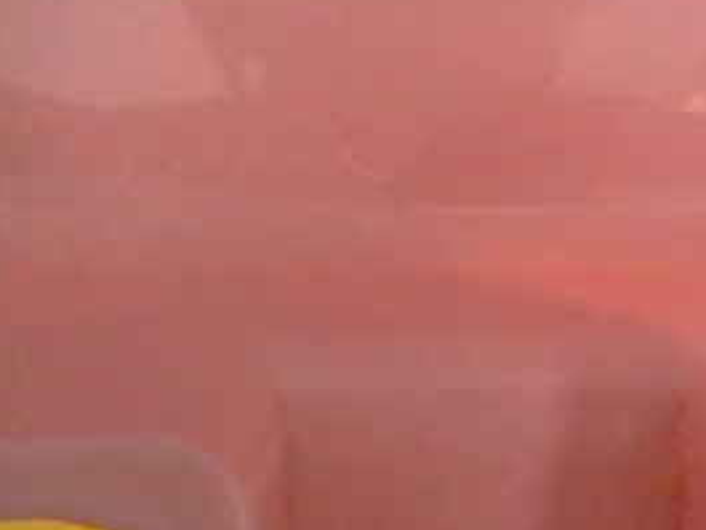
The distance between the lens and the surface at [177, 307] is 64 mm.
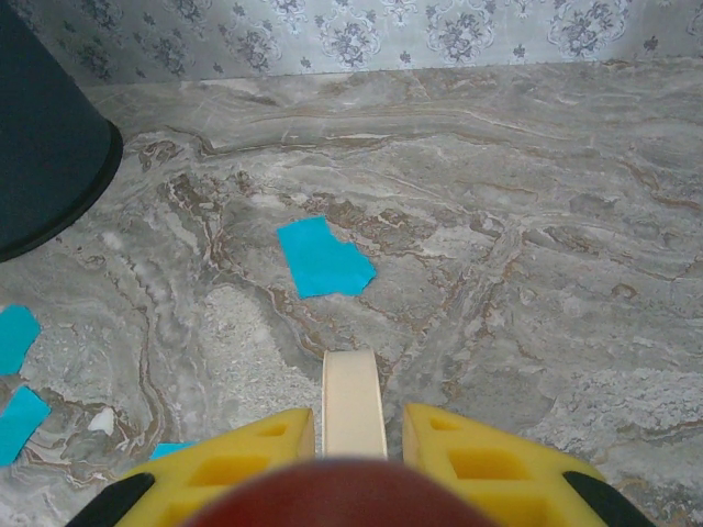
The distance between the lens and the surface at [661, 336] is 267 mm.
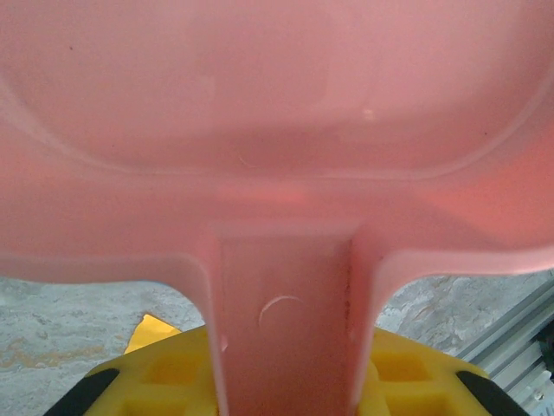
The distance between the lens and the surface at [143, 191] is 69 mm.
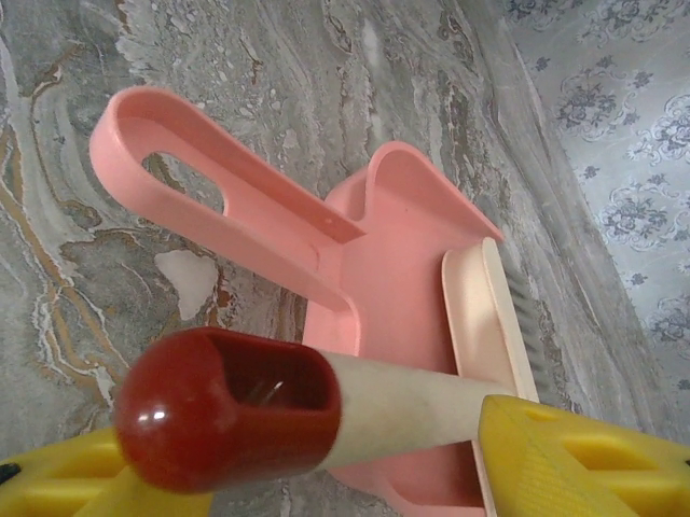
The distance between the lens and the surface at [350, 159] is 197 mm.
